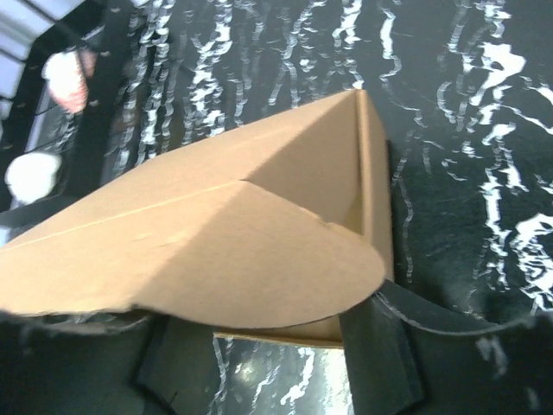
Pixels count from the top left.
The z-distance from the camera to the paper box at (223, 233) is 104 mm.
To center on the paper box, the arm must translate left.
